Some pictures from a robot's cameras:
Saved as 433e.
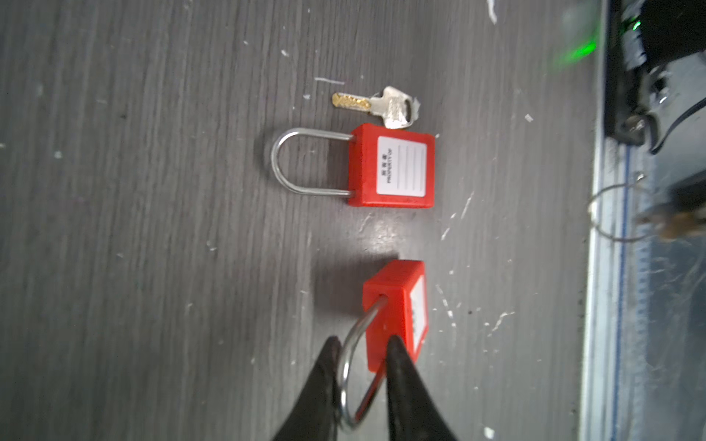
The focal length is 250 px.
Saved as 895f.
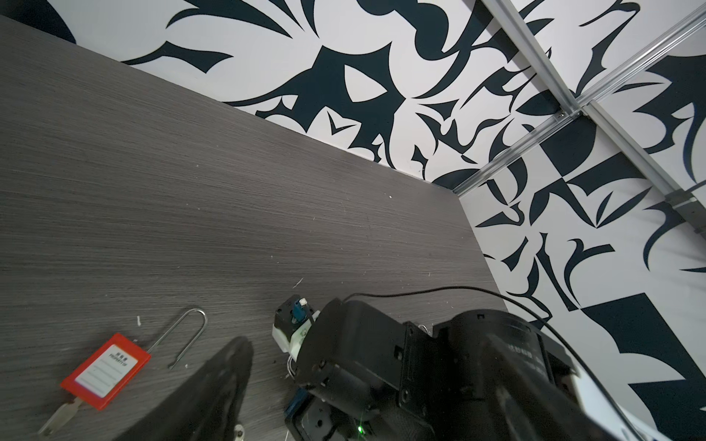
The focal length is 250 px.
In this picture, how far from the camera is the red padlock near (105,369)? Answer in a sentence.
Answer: Measured from the camera, the red padlock near (105,369) is 22.1 cm away.
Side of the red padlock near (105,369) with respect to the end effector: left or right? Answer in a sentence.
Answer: Relative to my fingers, the red padlock near (105,369) is on my left.
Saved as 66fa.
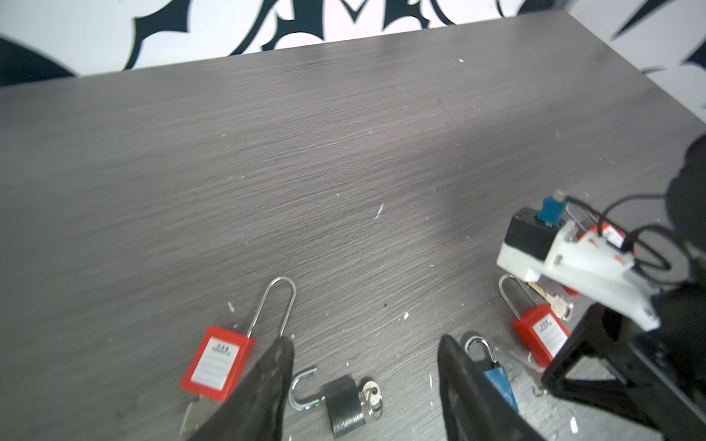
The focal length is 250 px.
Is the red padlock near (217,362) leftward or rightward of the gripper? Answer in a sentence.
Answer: Aligning the TCP with the red padlock near (217,362) requires a shift to the left.
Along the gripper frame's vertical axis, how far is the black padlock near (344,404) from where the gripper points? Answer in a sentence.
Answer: In the wrist view, the vertical jog that puts the tool tip in line with the black padlock near (344,404) is 14.7 cm down.
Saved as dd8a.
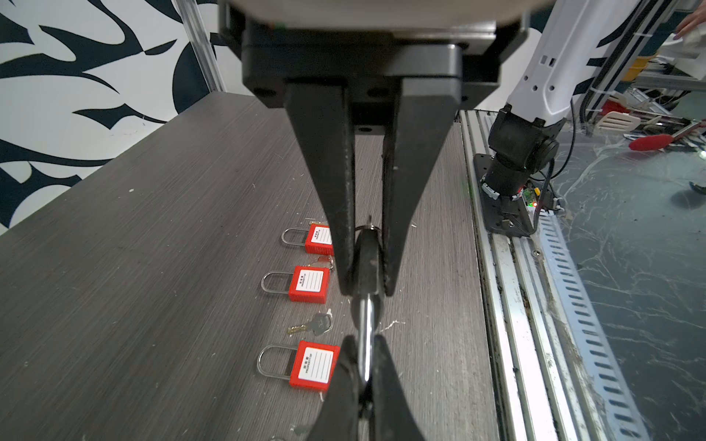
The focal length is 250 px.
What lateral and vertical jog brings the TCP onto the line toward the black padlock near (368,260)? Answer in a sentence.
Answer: To center the black padlock near (368,260) on the tool axis, the gripper moves 0.3 cm to the right and 3.0 cm up.
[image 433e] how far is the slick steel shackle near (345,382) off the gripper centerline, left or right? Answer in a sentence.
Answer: The off-center distance of the slick steel shackle near (345,382) from the gripper centerline is 0.5 cm to the left.
